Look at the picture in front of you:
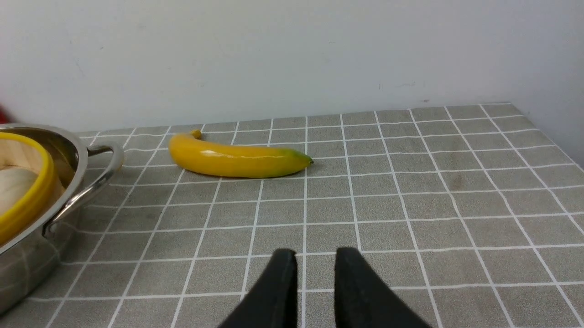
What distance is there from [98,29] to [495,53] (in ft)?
1.652

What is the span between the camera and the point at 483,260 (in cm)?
33.2

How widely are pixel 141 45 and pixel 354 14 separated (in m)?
0.271

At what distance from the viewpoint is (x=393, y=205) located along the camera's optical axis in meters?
0.402

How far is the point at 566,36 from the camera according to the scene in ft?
1.700

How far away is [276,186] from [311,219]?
70 millimetres

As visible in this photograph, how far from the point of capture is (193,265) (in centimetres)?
35.4

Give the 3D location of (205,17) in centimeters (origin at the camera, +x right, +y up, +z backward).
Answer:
(-11.6, 18.9, -50.9)

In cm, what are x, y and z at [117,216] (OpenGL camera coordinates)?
(-18.7, -4.6, -42.4)

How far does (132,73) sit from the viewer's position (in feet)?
1.819

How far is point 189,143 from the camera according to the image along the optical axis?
0.475 m

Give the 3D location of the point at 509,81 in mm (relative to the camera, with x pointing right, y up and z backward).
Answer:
(279, 121, -557)

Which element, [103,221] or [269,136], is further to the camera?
[269,136]

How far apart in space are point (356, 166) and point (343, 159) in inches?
0.88

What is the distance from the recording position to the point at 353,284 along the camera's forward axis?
93 mm

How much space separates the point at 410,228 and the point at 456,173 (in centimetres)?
10.5

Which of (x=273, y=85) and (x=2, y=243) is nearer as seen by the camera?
(x=2, y=243)

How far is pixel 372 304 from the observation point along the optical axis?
0.084 metres

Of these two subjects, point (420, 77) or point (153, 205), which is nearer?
point (153, 205)

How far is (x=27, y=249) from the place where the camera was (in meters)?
0.301

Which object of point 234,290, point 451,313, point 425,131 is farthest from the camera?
point 425,131

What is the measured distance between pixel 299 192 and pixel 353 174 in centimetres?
6.6

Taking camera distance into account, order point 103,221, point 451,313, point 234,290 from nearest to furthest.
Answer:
point 451,313 → point 234,290 → point 103,221
